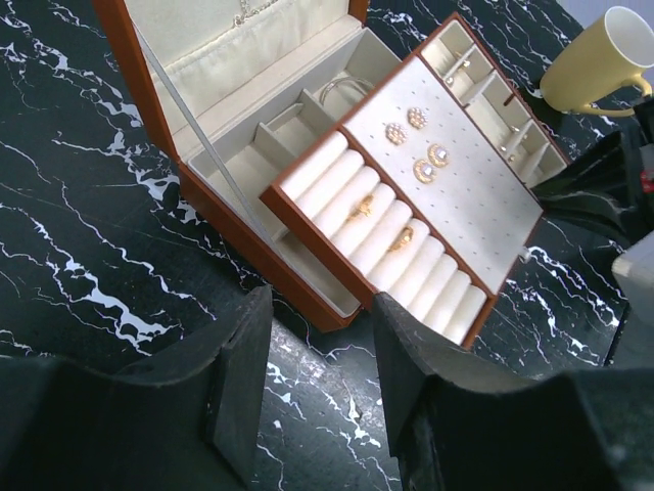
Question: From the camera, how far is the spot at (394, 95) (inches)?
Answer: It's roughly 10.1 in from the lens.

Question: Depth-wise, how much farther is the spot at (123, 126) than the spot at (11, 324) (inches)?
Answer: Just about 2.4 in.

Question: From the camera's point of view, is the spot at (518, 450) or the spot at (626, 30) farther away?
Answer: Farther: the spot at (626, 30)

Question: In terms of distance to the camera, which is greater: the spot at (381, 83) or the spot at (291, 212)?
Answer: It would be the spot at (381, 83).

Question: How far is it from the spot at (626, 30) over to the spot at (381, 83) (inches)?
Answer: Looks like 16.4 in.

